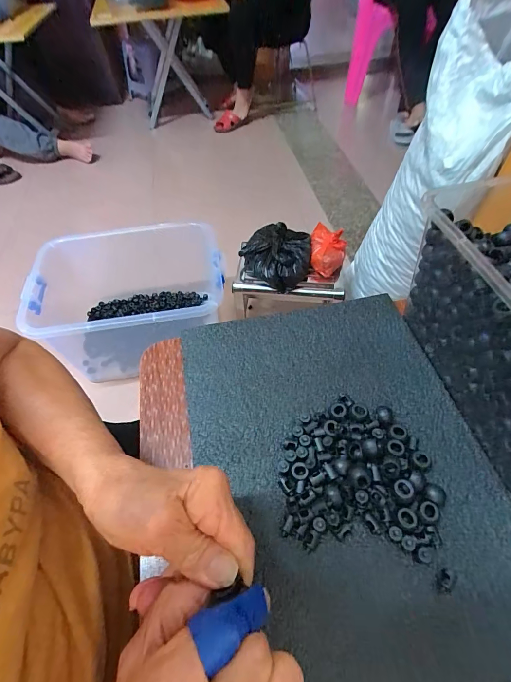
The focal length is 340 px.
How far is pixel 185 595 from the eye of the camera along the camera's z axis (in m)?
0.182

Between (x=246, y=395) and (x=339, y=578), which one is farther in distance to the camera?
(x=246, y=395)

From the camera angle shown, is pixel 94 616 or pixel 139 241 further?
pixel 139 241

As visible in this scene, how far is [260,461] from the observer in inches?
11.67

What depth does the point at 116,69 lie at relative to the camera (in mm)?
2098

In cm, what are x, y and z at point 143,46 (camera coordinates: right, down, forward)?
(-66.9, -175.5, 202.4)

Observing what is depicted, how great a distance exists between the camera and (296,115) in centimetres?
224.0

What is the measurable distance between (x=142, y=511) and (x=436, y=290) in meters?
0.301

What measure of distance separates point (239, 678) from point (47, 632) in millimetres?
175

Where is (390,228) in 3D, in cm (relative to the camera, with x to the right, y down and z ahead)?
(32.1, -26.8, 81.1)

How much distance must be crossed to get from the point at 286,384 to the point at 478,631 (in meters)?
0.221

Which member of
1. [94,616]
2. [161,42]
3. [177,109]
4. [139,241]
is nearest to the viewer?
[94,616]

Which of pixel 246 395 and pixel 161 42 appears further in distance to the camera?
pixel 161 42

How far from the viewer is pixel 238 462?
29.6cm

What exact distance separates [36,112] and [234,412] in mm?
2211

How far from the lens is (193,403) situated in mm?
332

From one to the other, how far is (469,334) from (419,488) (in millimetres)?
134

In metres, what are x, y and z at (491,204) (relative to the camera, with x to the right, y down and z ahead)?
(0.407, -0.235, 0.586)

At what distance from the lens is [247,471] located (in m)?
0.291

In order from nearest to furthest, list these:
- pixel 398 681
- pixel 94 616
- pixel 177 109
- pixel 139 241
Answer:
pixel 398 681 → pixel 94 616 → pixel 139 241 → pixel 177 109

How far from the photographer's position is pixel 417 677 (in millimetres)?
213

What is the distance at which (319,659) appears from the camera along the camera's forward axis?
221 millimetres

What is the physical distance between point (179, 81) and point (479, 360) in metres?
2.295
